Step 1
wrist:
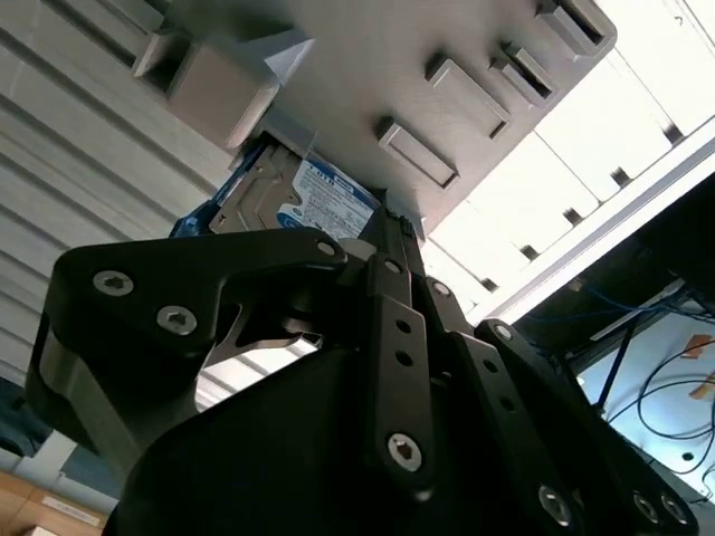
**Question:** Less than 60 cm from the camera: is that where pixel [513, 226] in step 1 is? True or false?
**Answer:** True

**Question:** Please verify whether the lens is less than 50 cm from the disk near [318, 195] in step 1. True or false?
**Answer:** True

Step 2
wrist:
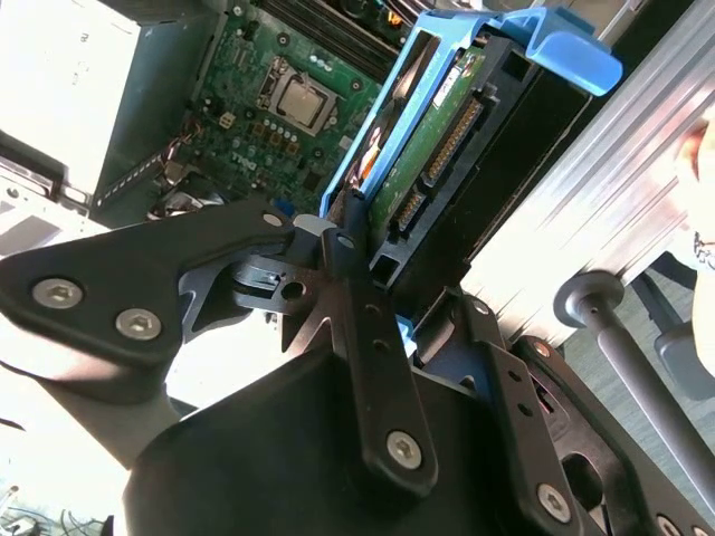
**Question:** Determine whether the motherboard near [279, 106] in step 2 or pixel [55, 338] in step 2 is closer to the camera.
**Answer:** Pixel [55, 338] in step 2

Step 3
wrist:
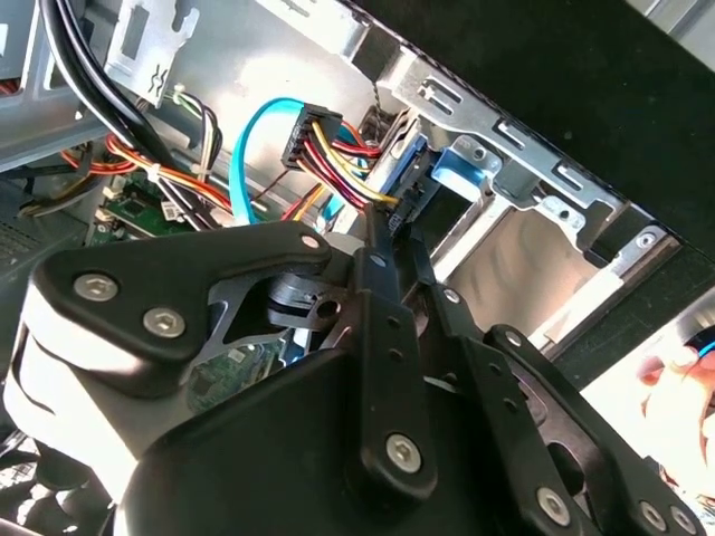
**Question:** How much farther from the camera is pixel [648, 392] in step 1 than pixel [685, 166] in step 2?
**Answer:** 82.6 cm

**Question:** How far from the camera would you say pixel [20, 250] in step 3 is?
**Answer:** Roughly 29.8 cm

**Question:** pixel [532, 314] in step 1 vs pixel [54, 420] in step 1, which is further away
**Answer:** Pixel [532, 314] in step 1

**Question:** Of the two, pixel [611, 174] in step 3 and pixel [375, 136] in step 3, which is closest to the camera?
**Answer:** Pixel [611, 174] in step 3

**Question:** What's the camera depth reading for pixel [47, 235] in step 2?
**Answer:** Roughly 42.1 cm

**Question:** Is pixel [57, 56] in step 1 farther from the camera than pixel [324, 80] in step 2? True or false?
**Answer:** False

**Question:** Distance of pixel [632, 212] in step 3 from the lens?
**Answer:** Roughly 13.2 cm

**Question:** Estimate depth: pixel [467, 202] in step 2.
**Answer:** Roughly 12.8 cm

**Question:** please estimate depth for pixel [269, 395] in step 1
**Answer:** Roughly 7.3 cm

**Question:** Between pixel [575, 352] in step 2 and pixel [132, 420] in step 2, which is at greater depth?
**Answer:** Pixel [575, 352] in step 2

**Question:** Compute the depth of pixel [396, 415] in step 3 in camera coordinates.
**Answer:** Roughly 7.1 cm

